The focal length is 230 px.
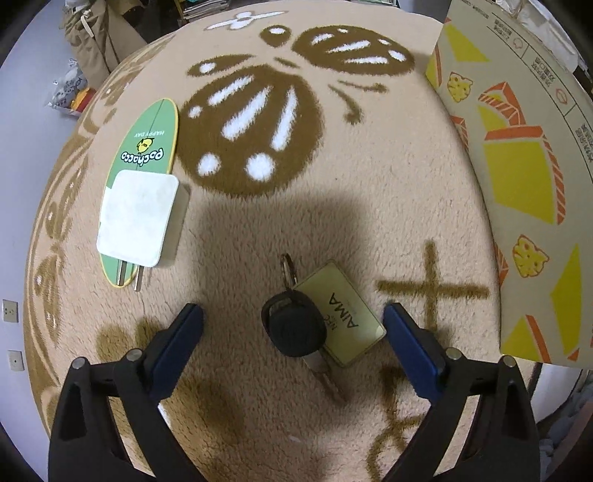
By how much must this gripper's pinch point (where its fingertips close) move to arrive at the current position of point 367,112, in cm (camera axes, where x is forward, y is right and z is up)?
(0.4, 5.2, 12.5)

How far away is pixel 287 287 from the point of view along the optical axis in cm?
11.1

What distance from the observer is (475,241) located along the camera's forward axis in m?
0.11

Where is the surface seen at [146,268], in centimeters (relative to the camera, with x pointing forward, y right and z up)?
(11.9, -9.0, -1.6)

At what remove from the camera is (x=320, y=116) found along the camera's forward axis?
137mm

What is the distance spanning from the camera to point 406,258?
4.30 inches

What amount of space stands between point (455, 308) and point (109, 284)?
215 millimetres

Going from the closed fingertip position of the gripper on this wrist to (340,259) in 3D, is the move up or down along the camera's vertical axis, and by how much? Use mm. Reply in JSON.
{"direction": "up", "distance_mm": 26}

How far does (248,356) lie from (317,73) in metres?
0.20

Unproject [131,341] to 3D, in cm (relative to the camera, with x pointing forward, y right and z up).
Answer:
(10.6, -10.2, -6.2)

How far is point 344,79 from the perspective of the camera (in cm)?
14.5

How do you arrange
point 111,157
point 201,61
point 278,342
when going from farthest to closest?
point 201,61
point 111,157
point 278,342

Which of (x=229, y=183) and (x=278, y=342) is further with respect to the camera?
(x=229, y=183)

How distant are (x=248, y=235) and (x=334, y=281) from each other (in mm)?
51

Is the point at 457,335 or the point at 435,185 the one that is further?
the point at 435,185

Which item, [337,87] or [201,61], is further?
[201,61]

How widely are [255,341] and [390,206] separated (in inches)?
3.98

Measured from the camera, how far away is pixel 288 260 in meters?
0.12

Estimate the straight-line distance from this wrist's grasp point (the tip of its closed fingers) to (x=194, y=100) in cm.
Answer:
17.0

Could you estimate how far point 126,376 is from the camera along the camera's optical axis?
49mm

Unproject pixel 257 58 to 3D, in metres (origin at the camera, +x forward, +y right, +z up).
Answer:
(0.156, -0.033, 0.167)

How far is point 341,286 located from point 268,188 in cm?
6.6

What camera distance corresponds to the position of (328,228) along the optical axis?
4.61 inches

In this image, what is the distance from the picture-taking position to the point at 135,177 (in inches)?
4.07

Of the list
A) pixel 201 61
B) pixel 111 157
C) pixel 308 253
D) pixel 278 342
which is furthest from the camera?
pixel 201 61

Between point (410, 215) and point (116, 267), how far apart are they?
0.597 ft

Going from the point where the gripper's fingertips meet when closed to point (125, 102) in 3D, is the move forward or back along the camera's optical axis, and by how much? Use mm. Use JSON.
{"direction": "forward", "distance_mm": 37}
